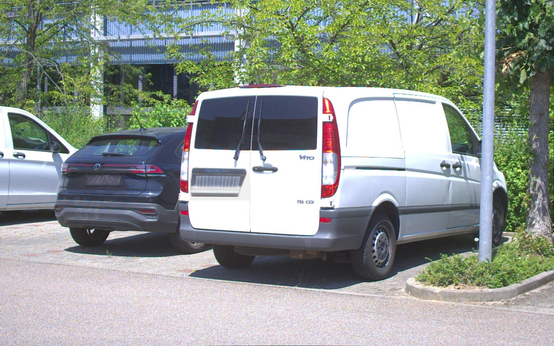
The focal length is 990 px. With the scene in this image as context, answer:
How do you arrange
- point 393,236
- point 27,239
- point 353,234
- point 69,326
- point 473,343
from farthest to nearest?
point 27,239 → point 393,236 → point 353,234 → point 69,326 → point 473,343

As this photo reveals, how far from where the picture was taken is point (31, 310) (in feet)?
27.2

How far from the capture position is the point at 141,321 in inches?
313

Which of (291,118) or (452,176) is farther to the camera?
(452,176)

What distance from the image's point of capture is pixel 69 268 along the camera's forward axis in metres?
10.8

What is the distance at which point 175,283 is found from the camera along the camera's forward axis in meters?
9.81

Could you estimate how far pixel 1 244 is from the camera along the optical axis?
42.4 feet

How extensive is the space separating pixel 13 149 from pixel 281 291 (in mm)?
7250

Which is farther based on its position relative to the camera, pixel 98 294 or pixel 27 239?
pixel 27 239

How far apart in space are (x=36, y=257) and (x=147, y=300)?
3.40m

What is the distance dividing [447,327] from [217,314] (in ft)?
6.10

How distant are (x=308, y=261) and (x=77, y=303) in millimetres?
2162

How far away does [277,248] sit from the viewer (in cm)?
912

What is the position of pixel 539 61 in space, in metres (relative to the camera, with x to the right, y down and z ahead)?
(2.70, -1.10, 10.08)

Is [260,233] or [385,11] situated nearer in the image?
[260,233]

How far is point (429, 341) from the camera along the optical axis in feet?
23.6

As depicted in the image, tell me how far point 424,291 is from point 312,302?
971 millimetres

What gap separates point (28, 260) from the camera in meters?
11.4

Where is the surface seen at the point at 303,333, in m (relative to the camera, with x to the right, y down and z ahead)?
(0.22, 1.22, 7.41)

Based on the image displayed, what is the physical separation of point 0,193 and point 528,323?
9440 millimetres

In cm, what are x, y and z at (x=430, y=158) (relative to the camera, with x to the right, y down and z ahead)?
(162, -11, 1031)

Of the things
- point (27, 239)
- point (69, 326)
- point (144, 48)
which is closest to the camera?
point (69, 326)

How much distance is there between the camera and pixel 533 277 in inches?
354
